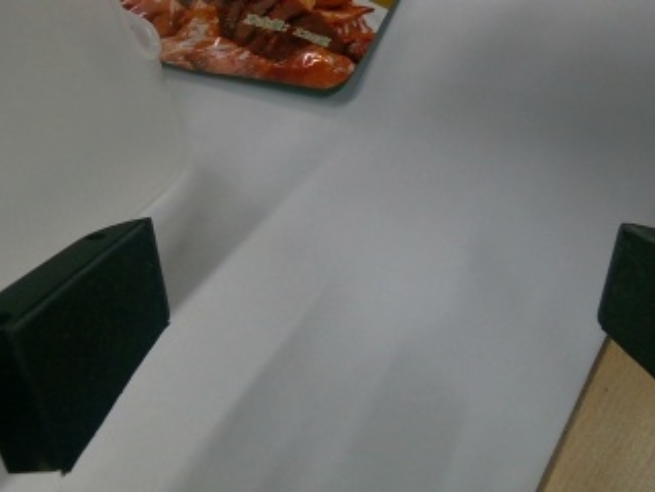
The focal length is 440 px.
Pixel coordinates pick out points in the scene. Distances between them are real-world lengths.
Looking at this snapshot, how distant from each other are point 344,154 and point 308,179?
0.019 m

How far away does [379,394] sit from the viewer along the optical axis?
126mm

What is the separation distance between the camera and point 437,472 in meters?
0.114

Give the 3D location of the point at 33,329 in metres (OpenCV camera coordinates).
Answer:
(-0.038, 0.011, 0.060)

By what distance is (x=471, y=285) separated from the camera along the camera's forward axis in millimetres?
144

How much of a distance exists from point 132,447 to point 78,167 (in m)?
0.081

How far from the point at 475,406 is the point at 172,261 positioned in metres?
0.107

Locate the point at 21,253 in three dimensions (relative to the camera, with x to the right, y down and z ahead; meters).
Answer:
(-0.087, 0.002, 0.130)

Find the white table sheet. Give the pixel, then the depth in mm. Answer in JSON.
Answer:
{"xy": [410, 255], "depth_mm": 151}

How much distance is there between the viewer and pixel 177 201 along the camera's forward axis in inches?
6.62

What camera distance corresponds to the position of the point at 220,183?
0.566 ft

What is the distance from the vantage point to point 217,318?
14.2cm

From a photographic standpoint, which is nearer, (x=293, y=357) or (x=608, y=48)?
(x=293, y=357)

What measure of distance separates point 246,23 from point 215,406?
174 millimetres

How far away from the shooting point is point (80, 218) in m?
0.141

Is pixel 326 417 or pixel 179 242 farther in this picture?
pixel 179 242

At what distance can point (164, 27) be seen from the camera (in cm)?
21.8

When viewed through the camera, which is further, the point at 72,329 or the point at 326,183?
the point at 326,183

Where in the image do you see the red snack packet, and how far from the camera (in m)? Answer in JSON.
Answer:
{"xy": [256, 39], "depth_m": 0.207}
